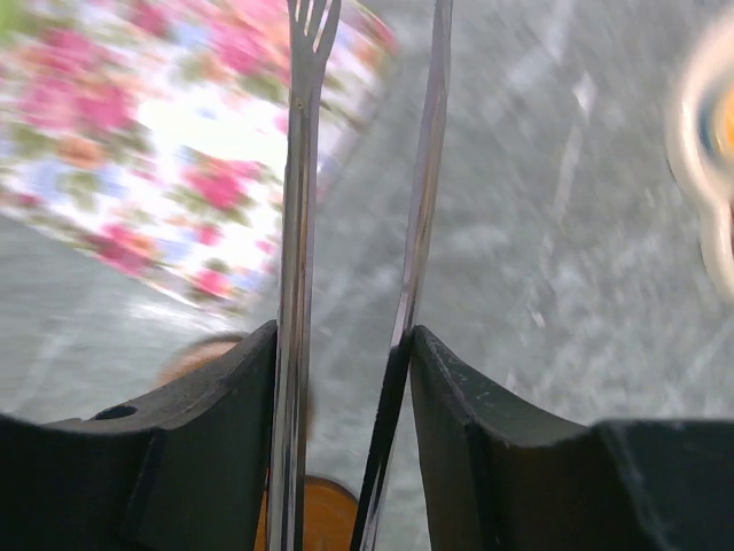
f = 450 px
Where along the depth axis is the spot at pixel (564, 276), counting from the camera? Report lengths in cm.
Its depth is about 33.1 cm.
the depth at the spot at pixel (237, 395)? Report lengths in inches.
About 3.8 in.
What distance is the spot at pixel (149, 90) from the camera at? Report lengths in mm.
Somewhere near 272 mm.
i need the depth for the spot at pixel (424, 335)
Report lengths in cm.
12.8 cm or so.
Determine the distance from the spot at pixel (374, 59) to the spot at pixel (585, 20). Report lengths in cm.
15.0 cm or so.
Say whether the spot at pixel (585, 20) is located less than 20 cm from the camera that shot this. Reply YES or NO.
NO
